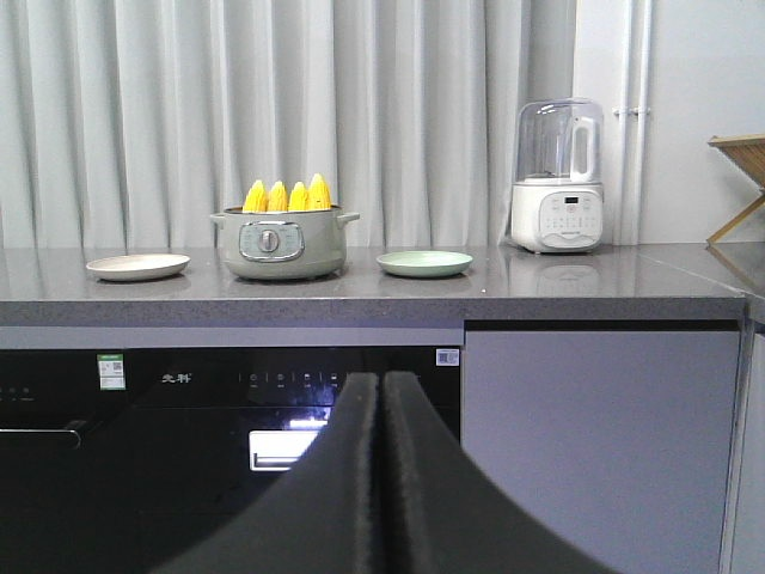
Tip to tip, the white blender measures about 0.36 metres.
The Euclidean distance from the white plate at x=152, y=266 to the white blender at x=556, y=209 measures 0.91 metres.
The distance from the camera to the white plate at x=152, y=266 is 1.27 metres.
